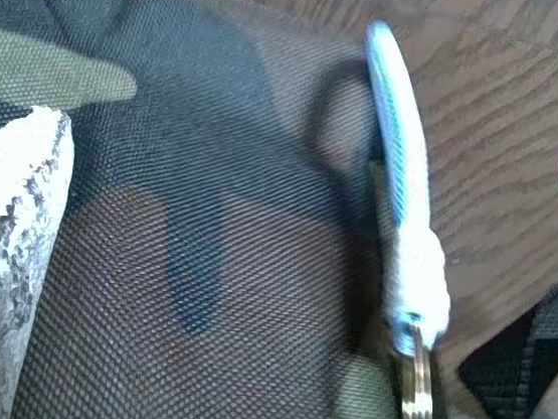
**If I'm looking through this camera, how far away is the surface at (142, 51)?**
approximately 6.5 in

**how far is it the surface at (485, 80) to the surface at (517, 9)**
approximately 1.1 in

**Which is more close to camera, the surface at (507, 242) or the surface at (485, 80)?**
the surface at (485, 80)

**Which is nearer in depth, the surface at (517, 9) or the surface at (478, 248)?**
the surface at (517, 9)

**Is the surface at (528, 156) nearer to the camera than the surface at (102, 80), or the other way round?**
the surface at (102, 80)

